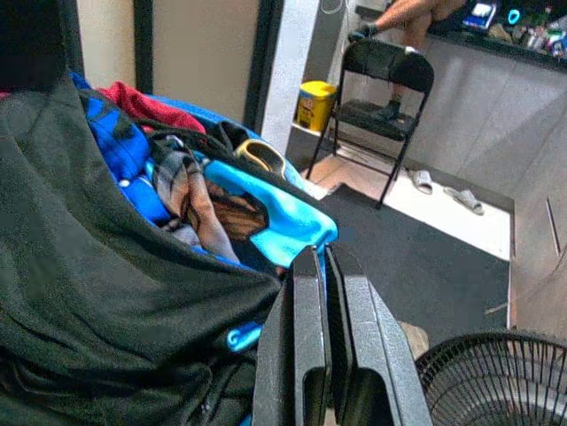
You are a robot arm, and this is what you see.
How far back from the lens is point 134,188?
Its depth is about 20.5 cm.
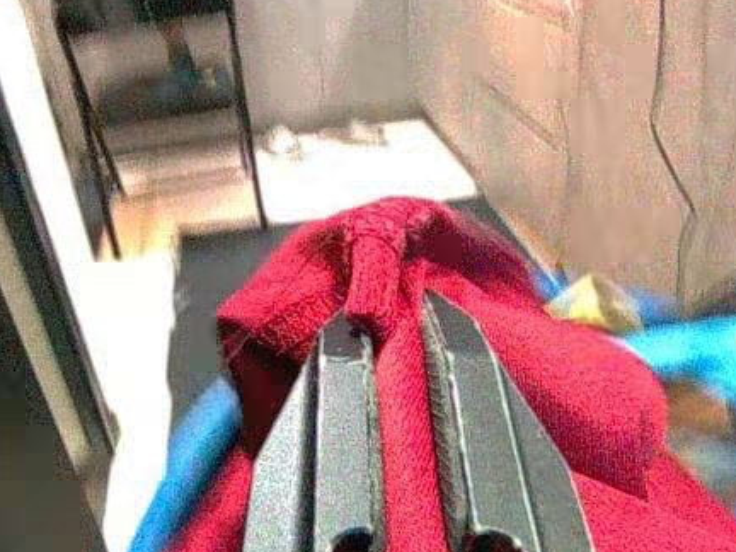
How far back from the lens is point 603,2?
Its depth is about 114.1 cm.
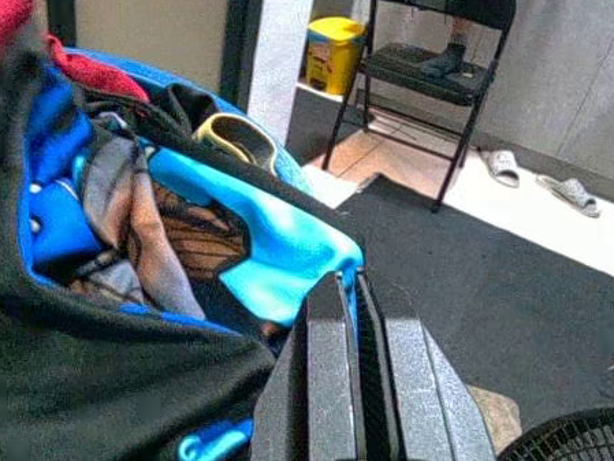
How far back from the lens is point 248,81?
Its depth is about 101.7 cm.
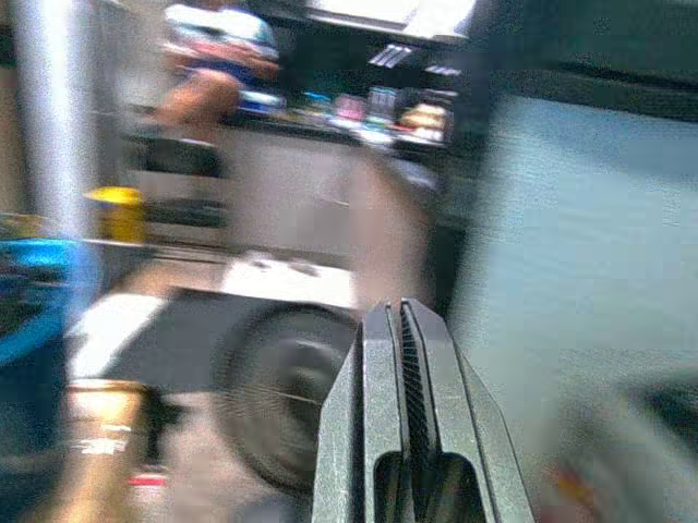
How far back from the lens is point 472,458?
Its depth is about 6.5 cm.
